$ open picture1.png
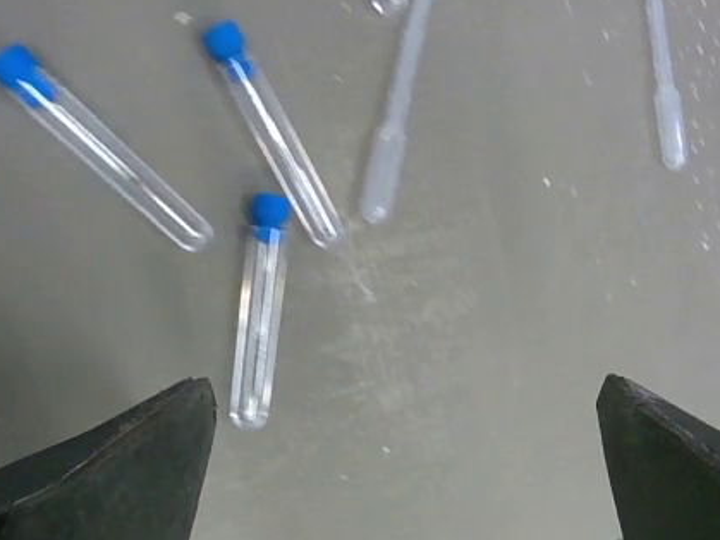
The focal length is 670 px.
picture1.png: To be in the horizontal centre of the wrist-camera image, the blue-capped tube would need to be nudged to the right.
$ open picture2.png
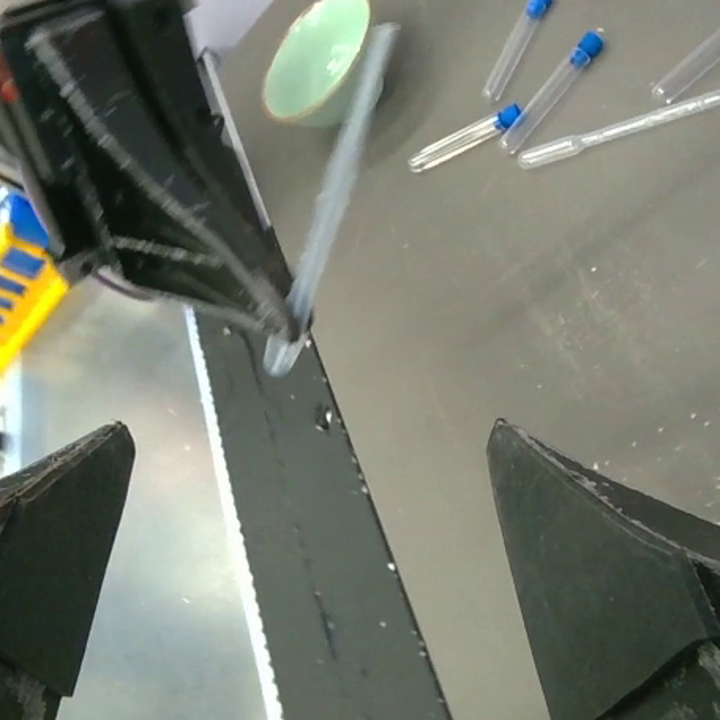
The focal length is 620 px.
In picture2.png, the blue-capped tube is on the right.
